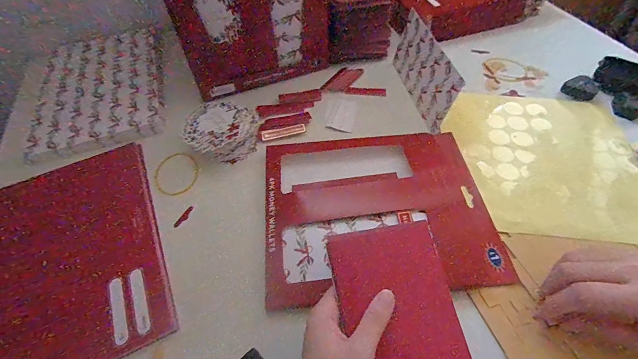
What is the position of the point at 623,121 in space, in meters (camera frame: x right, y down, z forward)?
(0.395, -0.075, 0.425)

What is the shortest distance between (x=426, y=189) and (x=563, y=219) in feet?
0.453

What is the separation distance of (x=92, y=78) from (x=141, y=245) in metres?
0.334

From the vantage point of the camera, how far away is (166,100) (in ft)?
1.575

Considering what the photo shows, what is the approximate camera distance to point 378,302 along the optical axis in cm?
25.2

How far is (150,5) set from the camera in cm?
58.5

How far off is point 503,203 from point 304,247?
8.70 inches

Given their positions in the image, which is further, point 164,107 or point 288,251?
point 164,107

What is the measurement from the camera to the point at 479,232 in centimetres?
33.6

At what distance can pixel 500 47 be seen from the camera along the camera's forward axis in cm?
53.9

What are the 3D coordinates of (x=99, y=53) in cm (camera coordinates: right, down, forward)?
(-36.4, -21.0, 54.3)

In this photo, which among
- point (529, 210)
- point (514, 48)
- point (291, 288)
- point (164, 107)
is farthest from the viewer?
point (514, 48)

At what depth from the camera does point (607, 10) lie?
110.8cm

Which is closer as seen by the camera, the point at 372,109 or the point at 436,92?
the point at 436,92

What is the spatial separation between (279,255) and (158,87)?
1.126 ft

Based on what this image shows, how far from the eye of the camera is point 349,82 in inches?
19.81

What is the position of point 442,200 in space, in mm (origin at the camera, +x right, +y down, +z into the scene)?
(137, 23, 364)

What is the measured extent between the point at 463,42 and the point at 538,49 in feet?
0.373

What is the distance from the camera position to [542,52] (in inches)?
20.54

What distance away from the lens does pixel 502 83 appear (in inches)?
19.18

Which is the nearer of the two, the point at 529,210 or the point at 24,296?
the point at 24,296

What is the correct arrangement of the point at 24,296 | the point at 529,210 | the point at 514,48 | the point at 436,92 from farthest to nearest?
the point at 514,48, the point at 436,92, the point at 529,210, the point at 24,296

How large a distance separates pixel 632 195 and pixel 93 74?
739 mm
